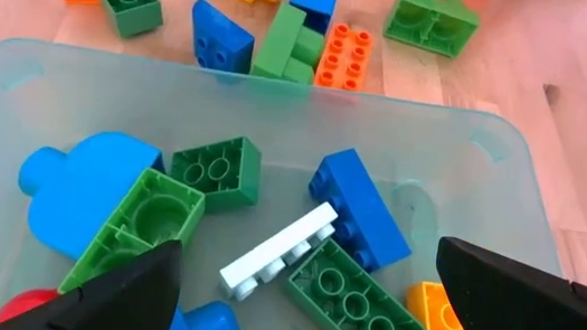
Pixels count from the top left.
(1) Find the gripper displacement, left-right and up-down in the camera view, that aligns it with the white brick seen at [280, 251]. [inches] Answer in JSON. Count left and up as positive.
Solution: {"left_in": 0.3, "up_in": -1.2}
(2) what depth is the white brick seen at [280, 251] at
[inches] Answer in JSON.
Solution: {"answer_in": 6.8}
